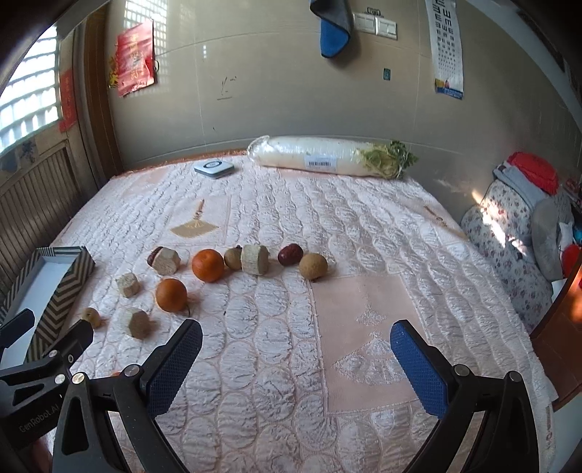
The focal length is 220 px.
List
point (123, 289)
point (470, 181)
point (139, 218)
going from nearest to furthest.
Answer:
point (123, 289)
point (139, 218)
point (470, 181)

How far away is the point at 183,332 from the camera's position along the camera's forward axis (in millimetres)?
91

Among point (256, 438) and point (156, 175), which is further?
point (156, 175)

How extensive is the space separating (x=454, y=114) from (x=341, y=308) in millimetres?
1028

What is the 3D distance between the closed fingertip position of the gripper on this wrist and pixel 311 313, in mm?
69

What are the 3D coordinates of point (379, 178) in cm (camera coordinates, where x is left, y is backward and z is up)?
(-17.5, -40.4, 15.9)

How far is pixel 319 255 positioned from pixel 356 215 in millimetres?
130

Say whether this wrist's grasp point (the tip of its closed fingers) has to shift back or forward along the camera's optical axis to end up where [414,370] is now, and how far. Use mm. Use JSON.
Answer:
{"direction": "back", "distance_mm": 52}

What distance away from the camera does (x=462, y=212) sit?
0.990 meters

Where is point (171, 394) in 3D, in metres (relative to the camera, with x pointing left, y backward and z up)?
(0.048, -0.067, -0.054)

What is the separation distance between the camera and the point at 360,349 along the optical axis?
16.9 cm

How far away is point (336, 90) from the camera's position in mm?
595

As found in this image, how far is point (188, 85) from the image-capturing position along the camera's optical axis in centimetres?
52.0

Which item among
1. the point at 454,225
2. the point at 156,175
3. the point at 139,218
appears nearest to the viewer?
the point at 454,225

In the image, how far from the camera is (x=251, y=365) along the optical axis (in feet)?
0.526

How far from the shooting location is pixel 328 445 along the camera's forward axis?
0.114 metres

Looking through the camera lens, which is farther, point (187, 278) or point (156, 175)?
point (156, 175)

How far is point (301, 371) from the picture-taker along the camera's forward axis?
15.6 cm

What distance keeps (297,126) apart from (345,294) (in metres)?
0.678

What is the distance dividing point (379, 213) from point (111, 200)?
0.575 m

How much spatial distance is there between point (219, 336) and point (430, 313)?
19.9 centimetres

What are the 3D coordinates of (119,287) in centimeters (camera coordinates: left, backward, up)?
(19.6, -19.8, -3.3)

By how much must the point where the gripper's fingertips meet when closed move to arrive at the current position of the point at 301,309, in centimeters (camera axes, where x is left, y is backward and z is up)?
(-0.7, -7.0, -0.9)

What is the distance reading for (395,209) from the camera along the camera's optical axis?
12.20 inches

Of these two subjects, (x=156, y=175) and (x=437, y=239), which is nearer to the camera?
(x=437, y=239)

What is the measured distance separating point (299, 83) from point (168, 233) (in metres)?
0.642

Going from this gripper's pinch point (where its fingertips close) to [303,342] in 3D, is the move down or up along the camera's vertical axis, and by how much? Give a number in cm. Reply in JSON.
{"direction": "down", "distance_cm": 3.2}
